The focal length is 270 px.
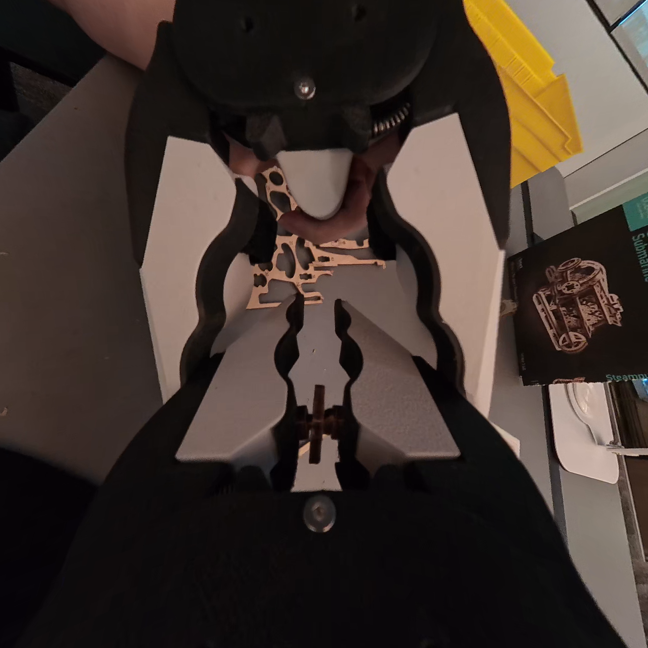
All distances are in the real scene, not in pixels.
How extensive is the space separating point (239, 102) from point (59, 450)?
19.2cm

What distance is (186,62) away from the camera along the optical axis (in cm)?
7.7

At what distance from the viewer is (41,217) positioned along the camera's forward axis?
0.171 meters

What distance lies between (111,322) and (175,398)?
0.135 m

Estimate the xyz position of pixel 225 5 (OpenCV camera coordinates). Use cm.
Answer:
(-2.7, -8.8, 7.5)

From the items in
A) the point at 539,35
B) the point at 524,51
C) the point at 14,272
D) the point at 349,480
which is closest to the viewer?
the point at 14,272

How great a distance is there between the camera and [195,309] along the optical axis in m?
0.084

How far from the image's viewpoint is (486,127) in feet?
0.247

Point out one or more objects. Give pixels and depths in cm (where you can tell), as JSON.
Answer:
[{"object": "pale cut-out wooden sheet", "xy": [298, 266], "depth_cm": 24.1}, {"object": "yellow bin", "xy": [525, 87]}, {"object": "dark model box", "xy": [578, 308], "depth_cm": 32.2}]

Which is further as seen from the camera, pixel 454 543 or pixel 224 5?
pixel 224 5

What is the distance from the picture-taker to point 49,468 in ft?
0.459

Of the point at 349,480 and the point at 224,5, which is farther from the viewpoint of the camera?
the point at 349,480

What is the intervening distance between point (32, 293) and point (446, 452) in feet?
0.744

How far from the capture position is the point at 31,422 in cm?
14.6

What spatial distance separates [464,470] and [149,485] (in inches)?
2.70

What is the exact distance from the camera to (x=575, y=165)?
8.533 ft

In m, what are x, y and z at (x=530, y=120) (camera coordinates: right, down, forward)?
(0.290, -0.286, 0.383)

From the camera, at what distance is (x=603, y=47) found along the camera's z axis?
1.922 m
